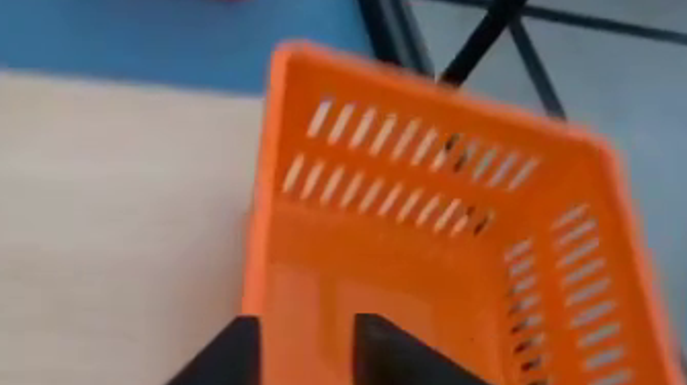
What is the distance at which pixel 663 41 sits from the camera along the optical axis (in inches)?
94.78

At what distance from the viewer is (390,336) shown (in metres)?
0.095

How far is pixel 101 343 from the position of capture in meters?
0.176

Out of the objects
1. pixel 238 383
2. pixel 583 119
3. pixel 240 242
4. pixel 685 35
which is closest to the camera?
pixel 238 383

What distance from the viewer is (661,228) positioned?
1.784m

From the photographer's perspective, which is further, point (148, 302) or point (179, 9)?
point (179, 9)

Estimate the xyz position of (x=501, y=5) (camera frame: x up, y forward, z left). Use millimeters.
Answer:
(66, 250, -55)

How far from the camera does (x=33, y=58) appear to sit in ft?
0.917

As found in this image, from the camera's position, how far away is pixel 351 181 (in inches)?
8.43

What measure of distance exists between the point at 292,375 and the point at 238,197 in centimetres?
7.0

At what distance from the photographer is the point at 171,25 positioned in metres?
0.324

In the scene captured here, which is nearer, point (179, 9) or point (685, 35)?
point (179, 9)

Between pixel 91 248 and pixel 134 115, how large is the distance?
0.182ft

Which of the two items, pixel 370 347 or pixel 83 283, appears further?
pixel 83 283

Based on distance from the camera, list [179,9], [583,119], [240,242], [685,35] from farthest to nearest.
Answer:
[685,35] → [583,119] → [179,9] → [240,242]

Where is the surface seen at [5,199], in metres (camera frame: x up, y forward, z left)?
(-0.002, 0.188, 0.103)

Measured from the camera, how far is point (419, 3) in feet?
6.518

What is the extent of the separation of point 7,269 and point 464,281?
142mm

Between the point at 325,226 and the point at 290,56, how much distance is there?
2.26 inches

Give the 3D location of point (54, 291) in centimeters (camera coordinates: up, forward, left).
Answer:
(-2.8, 17.9, 8.3)

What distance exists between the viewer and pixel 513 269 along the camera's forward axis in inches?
8.49

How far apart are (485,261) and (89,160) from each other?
0.134 m

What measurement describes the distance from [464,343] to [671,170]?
1.948 metres
